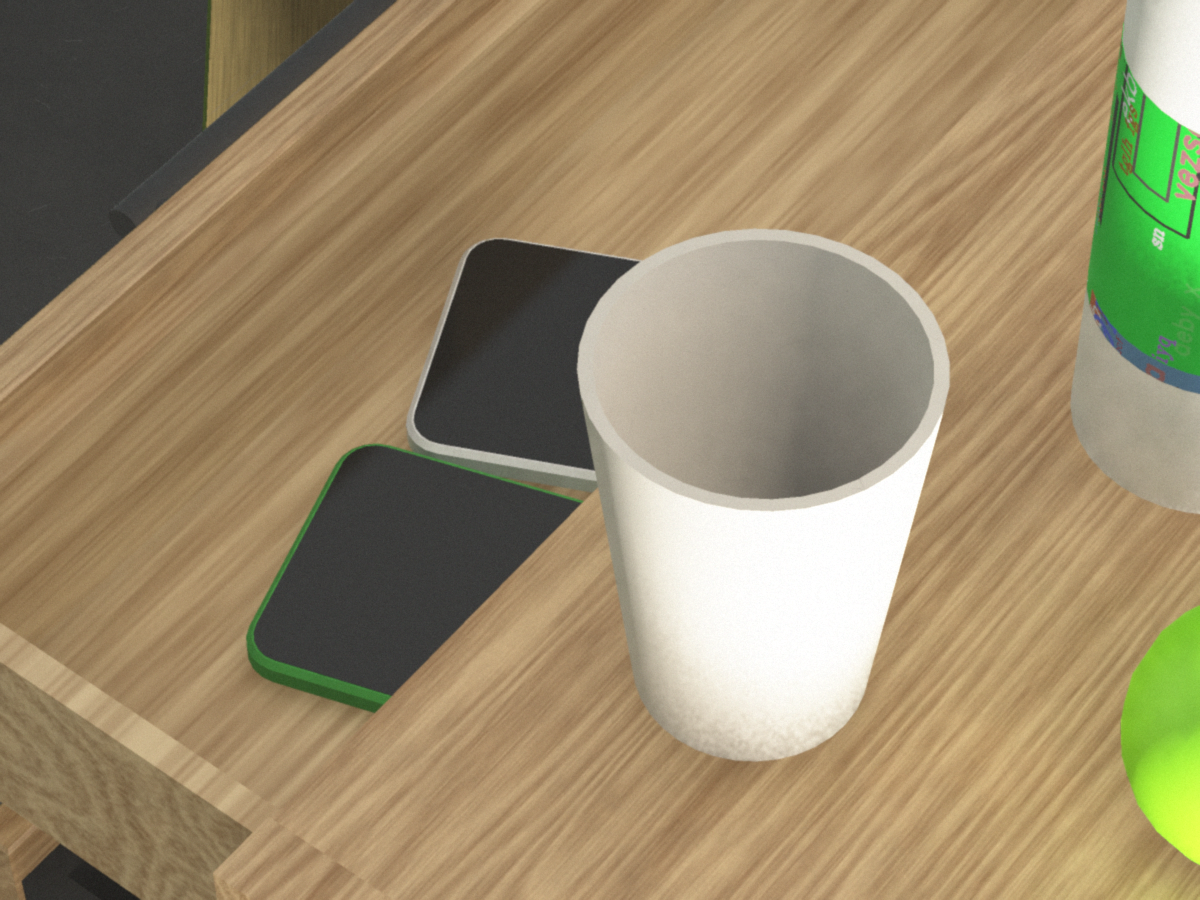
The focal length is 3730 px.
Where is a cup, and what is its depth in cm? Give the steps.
Location: (758, 417)
Opposite edges: (590, 446), (907, 535)
Size in pixels = √((907 − 590)² + (535 − 446)²) = 329 px
Physical size ≈ 6.6 cm
Depth = focal length × physical size ÷ size in pixels = 3730 × 6.6 ÷ 329 = 74.8 cm
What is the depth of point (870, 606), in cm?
74.8
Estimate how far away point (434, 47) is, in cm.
96.0
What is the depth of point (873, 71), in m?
1.050
